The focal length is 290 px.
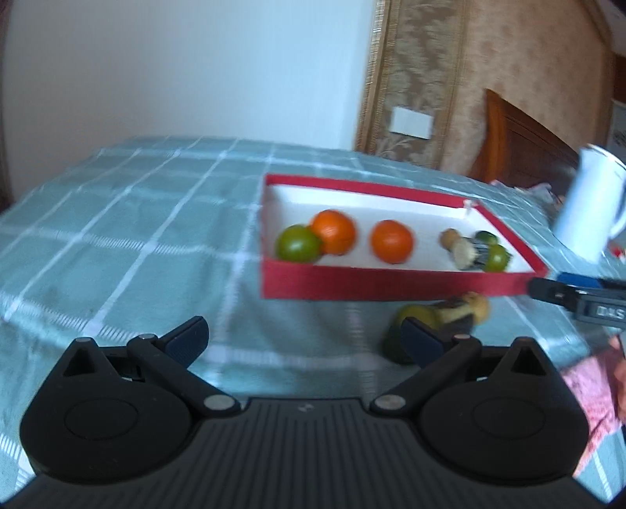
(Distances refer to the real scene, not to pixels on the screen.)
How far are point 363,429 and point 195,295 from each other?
0.172 m

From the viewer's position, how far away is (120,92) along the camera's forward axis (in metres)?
0.642

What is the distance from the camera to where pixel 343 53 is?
0.785 m

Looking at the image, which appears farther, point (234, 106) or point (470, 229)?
point (234, 106)

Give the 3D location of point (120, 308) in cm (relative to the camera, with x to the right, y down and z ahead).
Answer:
(-12.8, 4.2, 17.0)

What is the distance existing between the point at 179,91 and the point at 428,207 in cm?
75.0

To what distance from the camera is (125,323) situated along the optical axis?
16.0 centimetres

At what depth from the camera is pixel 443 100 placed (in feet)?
2.884

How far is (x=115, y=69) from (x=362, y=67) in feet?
2.471

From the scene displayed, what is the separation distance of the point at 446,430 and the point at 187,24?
37.49 inches

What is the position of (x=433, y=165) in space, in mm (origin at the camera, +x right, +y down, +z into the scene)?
(493, -316, 1014)

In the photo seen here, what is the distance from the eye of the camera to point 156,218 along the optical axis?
28.3 centimetres

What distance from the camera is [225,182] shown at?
39.1cm

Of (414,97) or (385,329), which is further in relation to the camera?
(414,97)

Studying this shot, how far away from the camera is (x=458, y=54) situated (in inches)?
31.11

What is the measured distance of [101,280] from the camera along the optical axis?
7.45 inches

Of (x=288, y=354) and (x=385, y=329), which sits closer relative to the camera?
(x=288, y=354)
